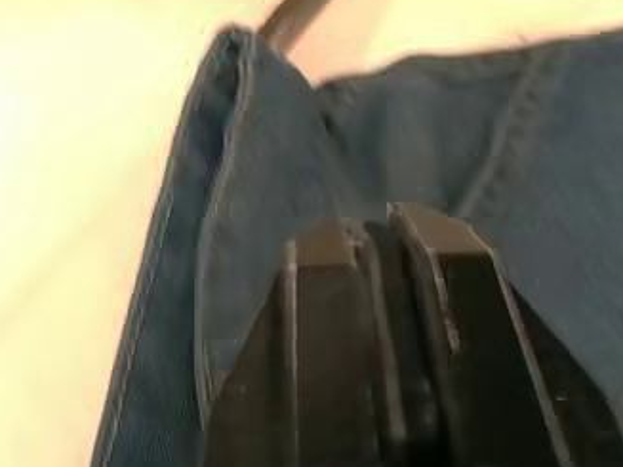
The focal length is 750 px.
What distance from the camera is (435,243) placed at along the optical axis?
0.251 ft

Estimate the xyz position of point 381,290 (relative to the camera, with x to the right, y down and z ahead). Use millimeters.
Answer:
(7, 5, 71)

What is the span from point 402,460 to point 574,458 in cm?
1.3

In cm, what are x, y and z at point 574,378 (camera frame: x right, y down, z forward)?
(2.3, 1.2, 6.5)

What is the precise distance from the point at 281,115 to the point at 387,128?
3.9 centimetres

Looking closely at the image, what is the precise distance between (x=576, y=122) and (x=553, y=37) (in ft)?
0.154

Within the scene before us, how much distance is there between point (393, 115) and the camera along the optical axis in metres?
0.239

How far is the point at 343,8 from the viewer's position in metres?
0.276

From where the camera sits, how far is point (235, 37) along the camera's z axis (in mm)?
227

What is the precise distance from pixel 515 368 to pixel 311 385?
17mm

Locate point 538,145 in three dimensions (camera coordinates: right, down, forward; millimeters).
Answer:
(73, -28, 239)

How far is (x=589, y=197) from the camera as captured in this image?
22.9 cm

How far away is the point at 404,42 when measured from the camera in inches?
10.62

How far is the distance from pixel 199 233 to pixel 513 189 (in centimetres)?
10.1

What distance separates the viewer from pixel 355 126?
234mm

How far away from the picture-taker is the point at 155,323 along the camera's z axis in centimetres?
16.9

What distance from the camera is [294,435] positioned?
0.194 ft

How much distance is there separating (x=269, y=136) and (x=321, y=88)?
42 mm
